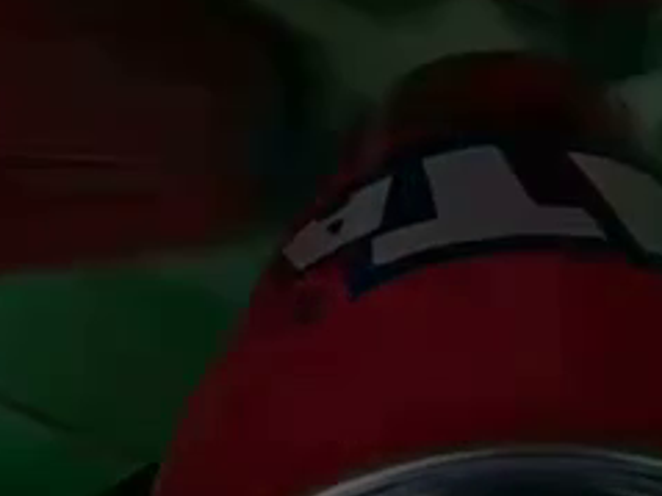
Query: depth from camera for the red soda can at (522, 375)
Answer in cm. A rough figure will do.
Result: It's about 6 centimeters away.
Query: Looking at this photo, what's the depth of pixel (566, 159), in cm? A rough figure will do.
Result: It's 10 centimeters away.
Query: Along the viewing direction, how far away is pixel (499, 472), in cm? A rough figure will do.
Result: I'd estimate 6 centimeters.
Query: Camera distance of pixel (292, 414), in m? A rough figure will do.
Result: Somewhere near 0.07 meters.
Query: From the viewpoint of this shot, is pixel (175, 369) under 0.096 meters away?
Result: Nope.
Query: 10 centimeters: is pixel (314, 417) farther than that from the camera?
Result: Nope.
